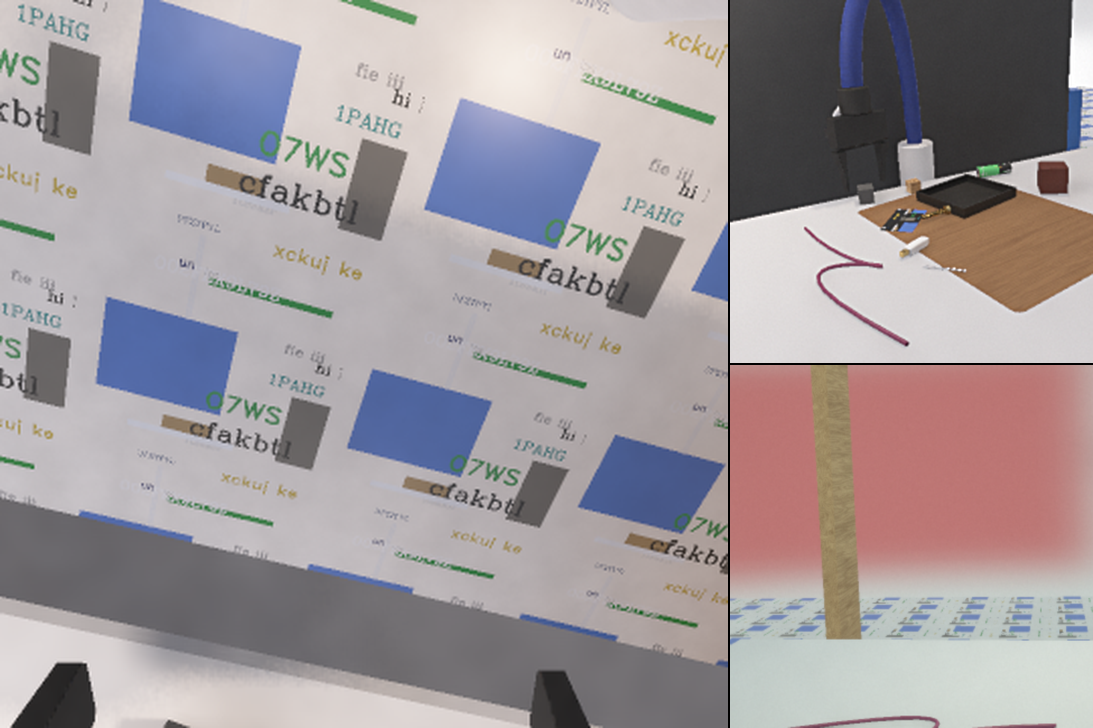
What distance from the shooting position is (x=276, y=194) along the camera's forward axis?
75.0 cm

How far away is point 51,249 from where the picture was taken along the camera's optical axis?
788 millimetres

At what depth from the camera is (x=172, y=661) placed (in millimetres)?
136

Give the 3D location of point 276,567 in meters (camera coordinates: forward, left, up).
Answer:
(0.158, 0.020, -0.047)

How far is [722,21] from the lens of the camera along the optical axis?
0.657 meters

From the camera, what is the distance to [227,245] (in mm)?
777

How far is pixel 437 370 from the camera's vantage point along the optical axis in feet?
2.744

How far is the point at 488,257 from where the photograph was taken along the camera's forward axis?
2.530 feet

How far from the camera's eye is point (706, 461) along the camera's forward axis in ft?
2.885

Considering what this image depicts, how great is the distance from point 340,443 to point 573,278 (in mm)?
357

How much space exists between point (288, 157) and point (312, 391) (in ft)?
0.936

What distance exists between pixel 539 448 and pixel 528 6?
1.681 feet

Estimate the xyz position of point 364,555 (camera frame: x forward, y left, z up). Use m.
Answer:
(0.968, -0.002, -0.272)

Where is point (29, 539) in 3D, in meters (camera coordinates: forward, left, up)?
(0.146, 0.071, -0.037)

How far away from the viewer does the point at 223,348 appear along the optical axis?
2.737 feet
